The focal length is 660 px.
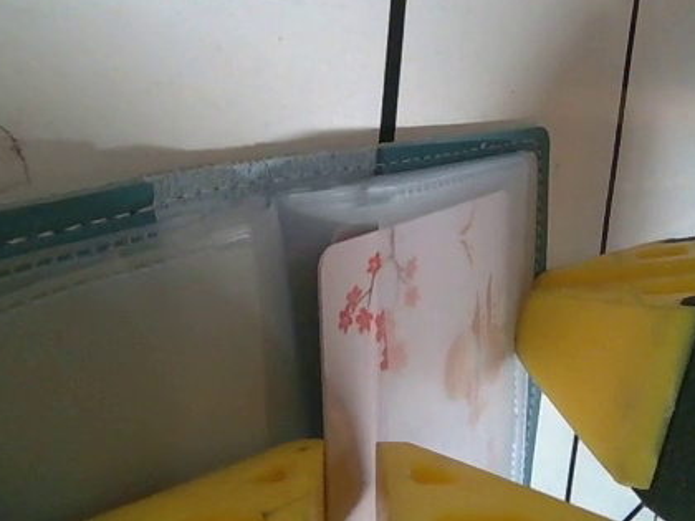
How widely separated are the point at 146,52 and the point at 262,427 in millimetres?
55

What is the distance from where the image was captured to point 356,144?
0.341ft

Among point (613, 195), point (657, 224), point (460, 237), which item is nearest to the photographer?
point (460, 237)

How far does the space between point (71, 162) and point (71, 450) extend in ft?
0.109

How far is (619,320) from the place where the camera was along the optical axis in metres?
0.115

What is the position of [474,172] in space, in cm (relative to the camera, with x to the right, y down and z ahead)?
(2.4, -1.6, 12.2)

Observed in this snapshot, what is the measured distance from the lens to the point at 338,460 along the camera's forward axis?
9.7 centimetres

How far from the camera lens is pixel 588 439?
0.121m

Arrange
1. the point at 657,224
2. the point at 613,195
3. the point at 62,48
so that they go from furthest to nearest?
the point at 657,224 > the point at 613,195 > the point at 62,48

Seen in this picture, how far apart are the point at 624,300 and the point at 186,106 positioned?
8.2 centimetres

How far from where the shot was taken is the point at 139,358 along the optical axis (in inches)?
3.20

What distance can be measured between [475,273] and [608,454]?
1.56 inches

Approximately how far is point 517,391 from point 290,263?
0.078 metres

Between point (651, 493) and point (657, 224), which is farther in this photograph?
point (657, 224)

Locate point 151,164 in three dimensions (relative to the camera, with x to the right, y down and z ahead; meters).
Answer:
(-0.024, -0.012, 0.078)

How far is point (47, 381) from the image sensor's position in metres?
0.073

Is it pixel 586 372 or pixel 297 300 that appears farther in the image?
pixel 586 372

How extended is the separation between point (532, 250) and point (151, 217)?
0.094 meters

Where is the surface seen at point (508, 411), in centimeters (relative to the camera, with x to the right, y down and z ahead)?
(3.6, 3.4, 14.8)

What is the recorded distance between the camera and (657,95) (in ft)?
0.648

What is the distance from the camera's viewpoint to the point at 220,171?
0.279 ft

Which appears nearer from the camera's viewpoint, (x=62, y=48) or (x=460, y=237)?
(x=62, y=48)

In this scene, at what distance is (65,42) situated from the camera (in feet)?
0.222
